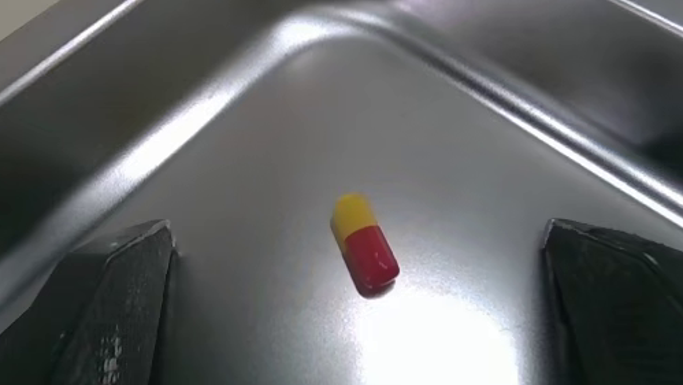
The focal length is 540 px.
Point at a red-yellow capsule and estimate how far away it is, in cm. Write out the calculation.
Pixel: (360, 237)
Endpoints: (340, 197), (384, 288)
Apparent size = √((384 - 340)² + (288 - 197)²) = 101 px
Real size ≈ 2.0 cm
Depth = focal length × real size / apparent size = 540 × 2.0 / 101 = 10.7 cm
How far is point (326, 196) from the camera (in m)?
0.11
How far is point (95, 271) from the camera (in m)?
0.07
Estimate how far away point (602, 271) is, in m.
0.08
